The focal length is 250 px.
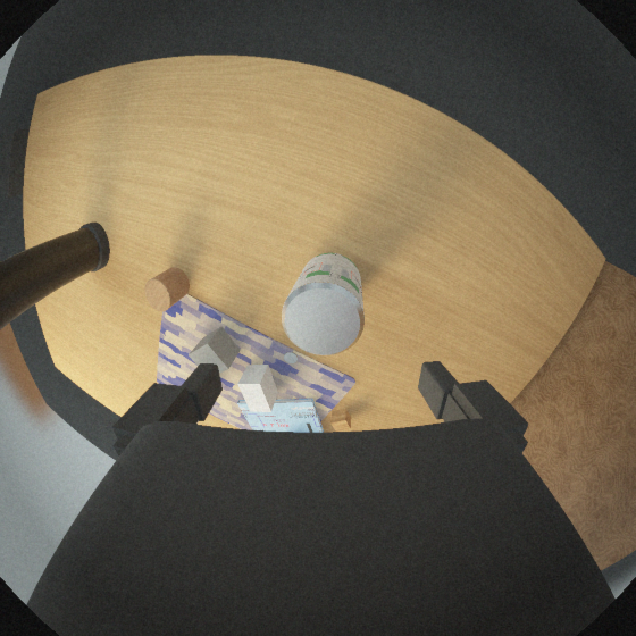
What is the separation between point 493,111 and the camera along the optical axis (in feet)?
2.031

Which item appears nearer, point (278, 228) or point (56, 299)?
point (278, 228)

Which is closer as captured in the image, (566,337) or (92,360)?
(566,337)

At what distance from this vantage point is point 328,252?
30.0 centimetres

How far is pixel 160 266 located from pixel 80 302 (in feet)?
1.012

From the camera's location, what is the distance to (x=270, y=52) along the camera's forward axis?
61.8cm

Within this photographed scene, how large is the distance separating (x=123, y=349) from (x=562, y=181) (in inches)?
68.49

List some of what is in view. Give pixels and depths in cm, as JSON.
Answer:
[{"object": "can", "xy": [325, 306], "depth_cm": 21.2}, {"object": "book", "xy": [284, 416], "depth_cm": 43.5}, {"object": "cylinder", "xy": [167, 289], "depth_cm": 29.1}, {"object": "block", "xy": [216, 350], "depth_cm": 33.7}, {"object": "coin", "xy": [290, 357], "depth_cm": 37.6}]

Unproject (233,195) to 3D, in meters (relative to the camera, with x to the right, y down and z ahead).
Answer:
(-0.104, -0.150, 0.277)

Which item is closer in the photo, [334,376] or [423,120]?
[423,120]

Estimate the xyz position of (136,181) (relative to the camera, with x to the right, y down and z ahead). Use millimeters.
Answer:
(-268, -202, 271)

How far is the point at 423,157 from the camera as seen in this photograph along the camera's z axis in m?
0.230

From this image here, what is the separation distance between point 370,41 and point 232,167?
1.003m

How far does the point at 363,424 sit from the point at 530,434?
0.345m

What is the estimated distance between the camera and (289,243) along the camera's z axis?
30.0 centimetres

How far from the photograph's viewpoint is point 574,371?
0.288 metres

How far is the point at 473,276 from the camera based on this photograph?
28.7 cm

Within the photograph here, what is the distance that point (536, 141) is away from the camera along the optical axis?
624mm
